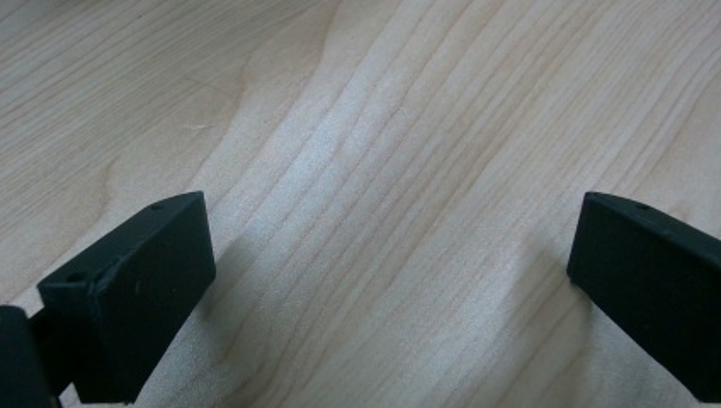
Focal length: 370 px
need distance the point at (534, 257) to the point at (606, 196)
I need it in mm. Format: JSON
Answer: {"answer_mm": 31}
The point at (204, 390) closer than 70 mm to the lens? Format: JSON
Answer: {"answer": false}
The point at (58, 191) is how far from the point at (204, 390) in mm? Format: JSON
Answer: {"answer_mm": 80}
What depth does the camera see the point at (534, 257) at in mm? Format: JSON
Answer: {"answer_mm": 110}
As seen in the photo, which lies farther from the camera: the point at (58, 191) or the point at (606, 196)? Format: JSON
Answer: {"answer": "point at (58, 191)"}
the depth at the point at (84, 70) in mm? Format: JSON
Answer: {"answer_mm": 138}
